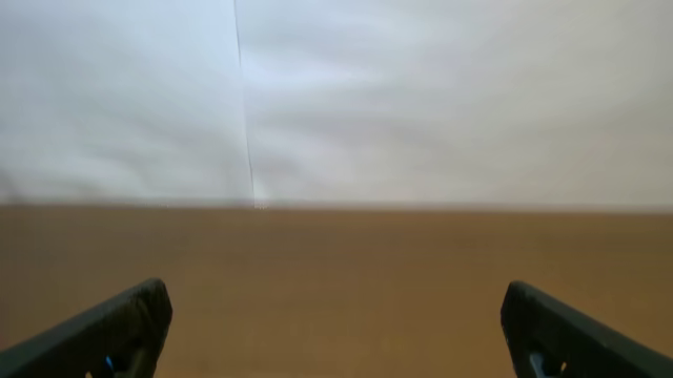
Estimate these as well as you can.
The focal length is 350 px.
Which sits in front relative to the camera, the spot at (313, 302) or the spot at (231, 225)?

The spot at (313, 302).

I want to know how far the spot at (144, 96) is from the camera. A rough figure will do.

63 centimetres.

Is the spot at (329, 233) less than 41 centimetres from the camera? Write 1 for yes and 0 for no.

0

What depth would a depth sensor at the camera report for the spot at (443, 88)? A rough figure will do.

57 centimetres.

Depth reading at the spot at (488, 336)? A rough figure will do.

36 centimetres.

